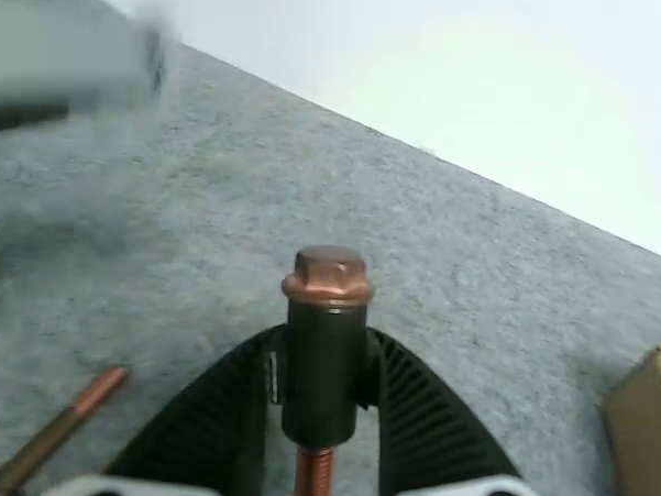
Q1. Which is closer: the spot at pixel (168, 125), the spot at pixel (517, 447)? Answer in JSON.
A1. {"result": "spot at pixel (517, 447)"}

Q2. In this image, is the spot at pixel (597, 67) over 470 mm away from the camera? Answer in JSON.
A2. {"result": false}

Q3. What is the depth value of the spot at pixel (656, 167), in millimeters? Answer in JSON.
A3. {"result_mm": 373}

